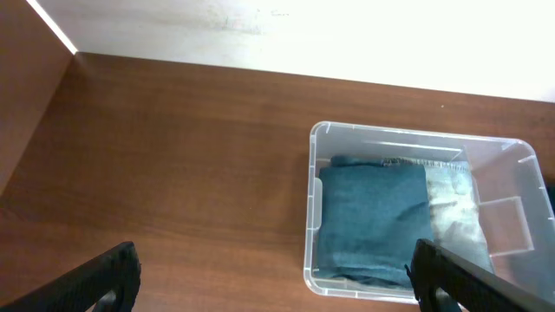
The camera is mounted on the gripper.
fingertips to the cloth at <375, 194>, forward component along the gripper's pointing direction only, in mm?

347 mm

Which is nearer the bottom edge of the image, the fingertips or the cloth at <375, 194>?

the fingertips

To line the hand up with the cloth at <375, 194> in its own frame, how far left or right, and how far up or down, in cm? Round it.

17 cm to the right and 21 cm down

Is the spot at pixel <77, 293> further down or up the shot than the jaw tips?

down

